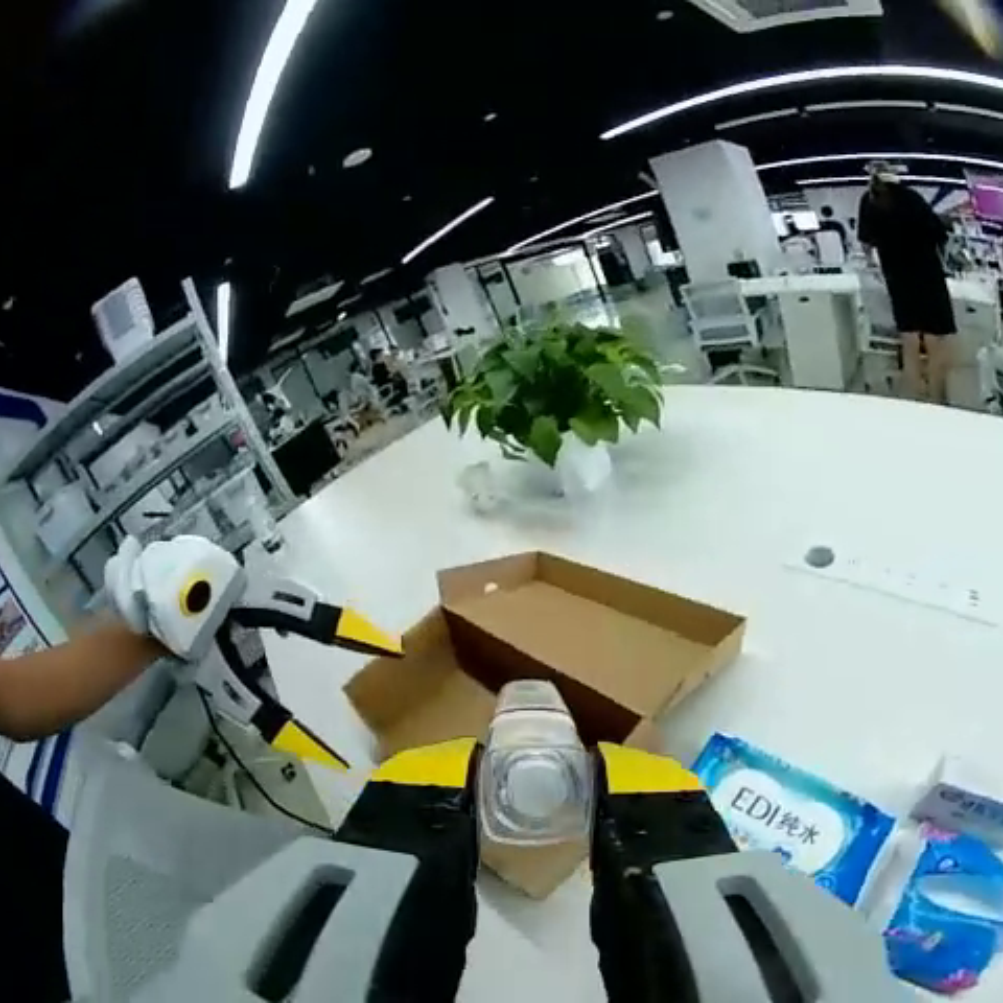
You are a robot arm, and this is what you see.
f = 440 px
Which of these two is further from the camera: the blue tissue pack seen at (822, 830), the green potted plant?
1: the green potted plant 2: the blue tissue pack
1
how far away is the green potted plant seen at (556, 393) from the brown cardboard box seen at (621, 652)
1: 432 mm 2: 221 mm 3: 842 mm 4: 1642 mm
1
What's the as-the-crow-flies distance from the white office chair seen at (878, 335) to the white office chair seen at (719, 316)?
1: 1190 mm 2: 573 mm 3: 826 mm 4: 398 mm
1
